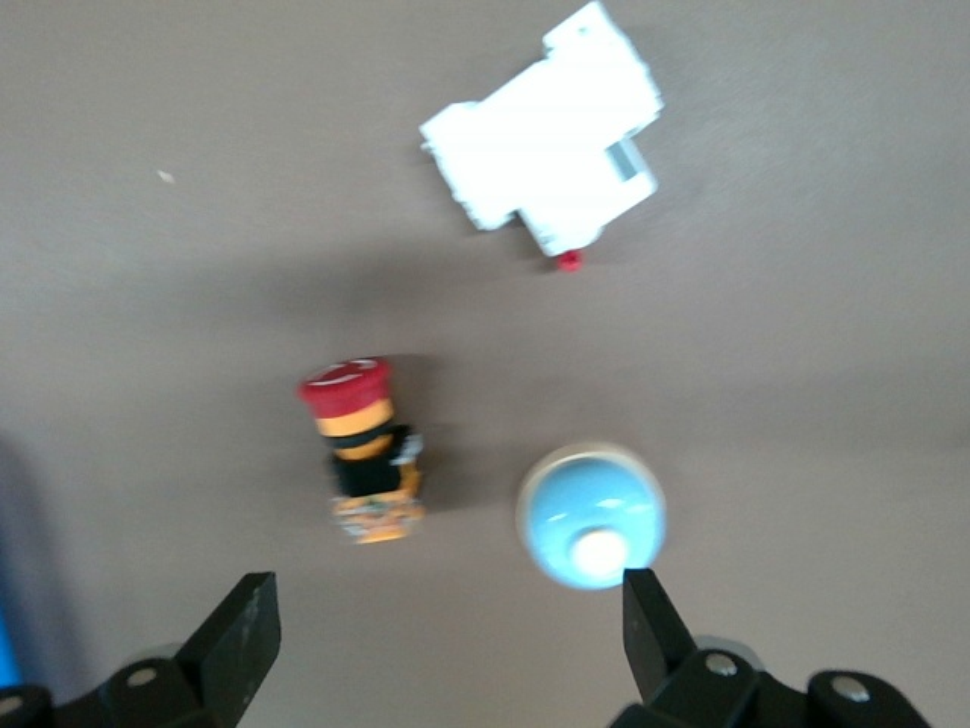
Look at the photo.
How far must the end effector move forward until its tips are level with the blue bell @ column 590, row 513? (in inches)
Approximately 3.1 inches.
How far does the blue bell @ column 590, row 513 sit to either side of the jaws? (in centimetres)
It's 5.4 centimetres to the right.
